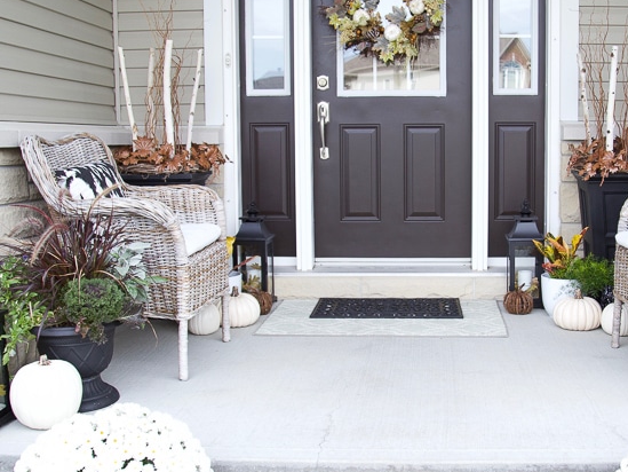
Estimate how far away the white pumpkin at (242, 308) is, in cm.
419.9
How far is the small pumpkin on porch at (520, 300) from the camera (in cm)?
443.0
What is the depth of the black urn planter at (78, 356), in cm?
285.2
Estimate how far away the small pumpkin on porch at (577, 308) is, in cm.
406.6
